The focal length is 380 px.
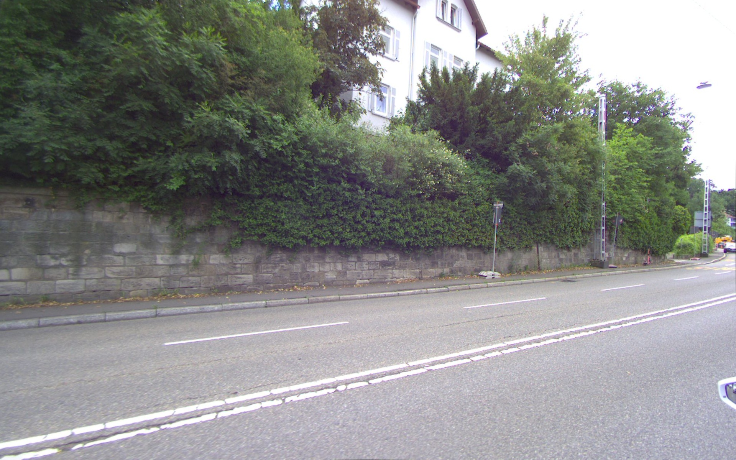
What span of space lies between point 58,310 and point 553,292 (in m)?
12.2

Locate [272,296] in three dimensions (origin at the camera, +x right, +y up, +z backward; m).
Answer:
(-2.53, -1.58, -9.74)

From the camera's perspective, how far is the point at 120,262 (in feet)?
29.7

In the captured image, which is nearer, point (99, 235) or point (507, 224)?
point (99, 235)

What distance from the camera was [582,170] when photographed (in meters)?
18.6

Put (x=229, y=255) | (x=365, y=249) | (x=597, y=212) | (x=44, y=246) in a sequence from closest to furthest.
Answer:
(x=44, y=246) < (x=229, y=255) < (x=365, y=249) < (x=597, y=212)

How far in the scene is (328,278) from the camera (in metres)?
11.9

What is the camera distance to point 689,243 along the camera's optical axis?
34848mm

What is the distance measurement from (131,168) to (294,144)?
399 cm

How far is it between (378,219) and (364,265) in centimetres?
155

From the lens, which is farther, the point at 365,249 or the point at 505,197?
the point at 505,197

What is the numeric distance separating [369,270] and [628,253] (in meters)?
20.6

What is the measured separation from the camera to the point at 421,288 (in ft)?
39.1

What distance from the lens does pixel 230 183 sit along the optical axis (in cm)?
1000

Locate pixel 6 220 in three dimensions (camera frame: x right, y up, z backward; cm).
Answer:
(-783, 26, -811)

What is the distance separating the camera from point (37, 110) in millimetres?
7705

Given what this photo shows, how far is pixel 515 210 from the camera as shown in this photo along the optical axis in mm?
16932

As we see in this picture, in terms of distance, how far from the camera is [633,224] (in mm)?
24081

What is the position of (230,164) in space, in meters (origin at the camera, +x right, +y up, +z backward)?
(-3.43, 1.61, -9.22)

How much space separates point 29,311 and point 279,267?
216 inches

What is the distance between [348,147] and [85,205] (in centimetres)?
686

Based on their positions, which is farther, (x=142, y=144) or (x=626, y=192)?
(x=626, y=192)

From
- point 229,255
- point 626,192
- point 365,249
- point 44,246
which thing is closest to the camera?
point 44,246
